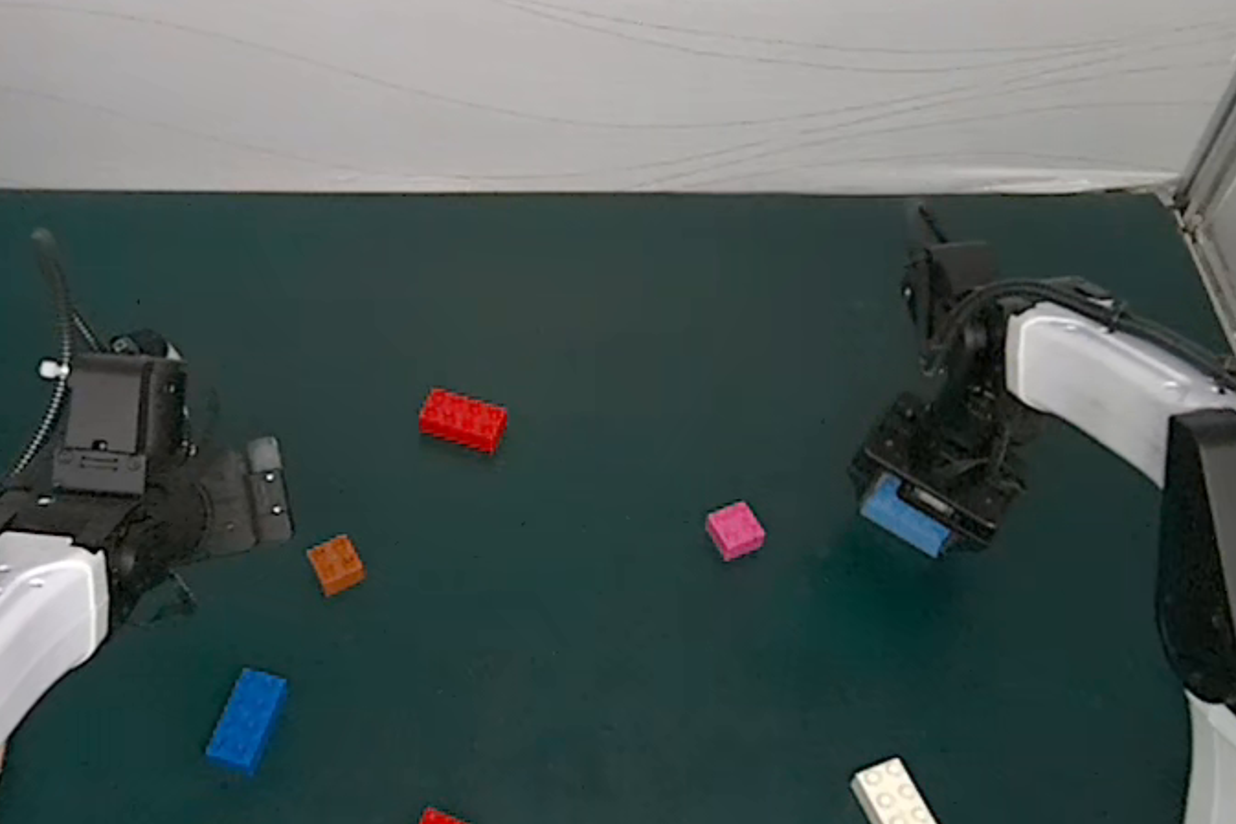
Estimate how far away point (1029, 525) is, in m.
0.918
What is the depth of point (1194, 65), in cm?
117.3
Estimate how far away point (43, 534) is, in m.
0.632
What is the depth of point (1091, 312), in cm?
73.0
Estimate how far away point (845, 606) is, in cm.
103.7
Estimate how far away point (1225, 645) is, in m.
0.569
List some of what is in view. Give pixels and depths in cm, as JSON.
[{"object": "red sloped lego brick", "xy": [474, 423], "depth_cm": 106.8}]
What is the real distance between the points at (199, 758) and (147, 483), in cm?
27.2
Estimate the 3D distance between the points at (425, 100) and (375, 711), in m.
0.530
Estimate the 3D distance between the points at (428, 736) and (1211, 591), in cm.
51.2
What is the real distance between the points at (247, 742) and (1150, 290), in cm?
86.8
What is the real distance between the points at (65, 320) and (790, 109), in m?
0.684
